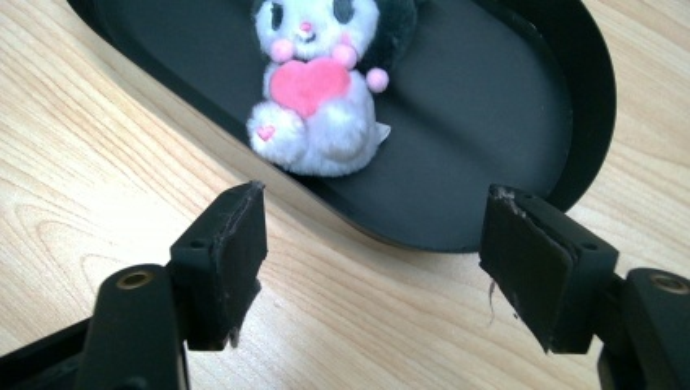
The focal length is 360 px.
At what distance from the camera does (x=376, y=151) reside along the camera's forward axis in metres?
0.18

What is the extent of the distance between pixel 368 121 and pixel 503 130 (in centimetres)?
8.9

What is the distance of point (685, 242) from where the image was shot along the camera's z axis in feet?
0.59

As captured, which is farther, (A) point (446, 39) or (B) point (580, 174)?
(A) point (446, 39)

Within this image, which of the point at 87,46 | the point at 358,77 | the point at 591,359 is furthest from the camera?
the point at 87,46

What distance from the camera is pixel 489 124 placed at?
0.616 ft

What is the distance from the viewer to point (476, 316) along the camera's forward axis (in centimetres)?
17.3

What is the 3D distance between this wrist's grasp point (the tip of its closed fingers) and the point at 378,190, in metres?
0.07

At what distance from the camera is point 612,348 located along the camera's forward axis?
0.214 feet

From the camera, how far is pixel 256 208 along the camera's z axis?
0.09 m

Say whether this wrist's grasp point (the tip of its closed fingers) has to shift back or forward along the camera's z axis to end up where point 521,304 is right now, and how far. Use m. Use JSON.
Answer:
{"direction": "back", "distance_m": 0.028}

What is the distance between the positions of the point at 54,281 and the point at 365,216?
15.7 cm

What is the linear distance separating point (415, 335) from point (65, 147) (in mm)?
204

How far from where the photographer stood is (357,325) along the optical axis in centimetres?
17.2

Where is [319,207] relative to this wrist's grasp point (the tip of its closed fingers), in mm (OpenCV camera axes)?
(-21, 0, 68)

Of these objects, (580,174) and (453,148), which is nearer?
(580,174)

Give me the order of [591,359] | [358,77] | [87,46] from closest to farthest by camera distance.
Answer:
[358,77] → [591,359] → [87,46]

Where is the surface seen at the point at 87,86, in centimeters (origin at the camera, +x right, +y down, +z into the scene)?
(-13.9, -5.8, 19.0)

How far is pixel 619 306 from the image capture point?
2.55 inches

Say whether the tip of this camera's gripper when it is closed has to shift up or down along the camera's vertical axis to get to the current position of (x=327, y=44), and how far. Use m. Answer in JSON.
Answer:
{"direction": "up", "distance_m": 0.066}

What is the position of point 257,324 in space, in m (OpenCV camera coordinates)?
(-0.042, 0.063, 0.171)

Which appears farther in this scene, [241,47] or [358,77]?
[241,47]

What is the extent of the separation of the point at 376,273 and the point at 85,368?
0.457ft

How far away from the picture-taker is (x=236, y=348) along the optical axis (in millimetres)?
169

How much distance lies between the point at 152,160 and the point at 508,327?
7.85 inches

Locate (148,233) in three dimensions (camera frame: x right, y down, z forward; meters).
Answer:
(-0.099, 0.019, 0.178)

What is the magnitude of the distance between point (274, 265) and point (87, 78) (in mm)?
145
